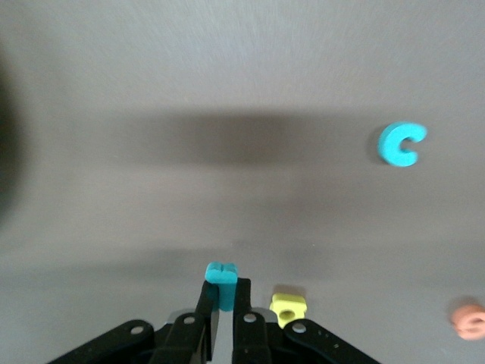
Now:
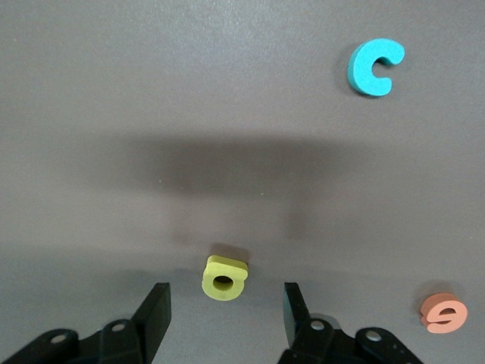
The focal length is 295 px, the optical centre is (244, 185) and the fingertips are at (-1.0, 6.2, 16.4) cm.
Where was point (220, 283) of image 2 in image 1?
[284, 314]
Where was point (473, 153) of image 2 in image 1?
out of view
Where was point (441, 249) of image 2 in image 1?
[466, 271]
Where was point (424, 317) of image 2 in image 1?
[455, 325]
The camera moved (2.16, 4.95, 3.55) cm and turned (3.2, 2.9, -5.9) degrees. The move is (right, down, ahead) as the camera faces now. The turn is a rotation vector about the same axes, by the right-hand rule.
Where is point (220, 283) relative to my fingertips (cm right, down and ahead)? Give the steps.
Same point in image 1: (284, 314)
Lens distortion: small
Without the rotation = (284, 314) rotated by (-3.2, -2.9, 5.9) degrees = (255, 336)
Disparity in y = 336 − 283 = 53 px
Pixels from centre = 336 − 185 = 151 px
Depth = (focal length × move down − pixels from centre × move ahead) / disparity = (295 × 4.95 − 151 × 3.55) / 53 = (1460.25 − 536.05) / 53 = 924.2 / 53 = 17.4 cm
Right of the camera = (x − centre x) × depth / focal length = (220 − 244) × 17.4 / 295 = -1.4 cm
Down from the camera = (y − centre y) × depth / focal length = (283 − 185) × 17.4 / 295 = 5.8 cm
Offset = (right, down, depth) − fingertips = (-1.4, 5.8, 17.4) − (-1.0, 6.2, 16.4) = (-0.4, -0.4, 1.0) cm
Would the fingertips close on that exact spot? maybe
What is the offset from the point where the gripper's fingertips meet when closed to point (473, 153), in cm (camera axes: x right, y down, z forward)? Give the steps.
Same point in image 1: out of view, so can't triangulate
Estimated depth ≈ 15.4 cm
Right of the camera = (x − centre x) × depth / focal length = (473 − 244) × 15.4 / 295 = 12.0 cm
Down from the camera = (y − centre y) × depth / focal length = (153 − 185) × 15.4 / 295 = -1.7 cm
Offset = (right, down, depth) − fingertips = (12.0, -1.7, 15.4) − (-1.0, 6.2, 16.4) = (13.0, -7.9, -1.0) cm
Would the fingertips close on that exact spot? no
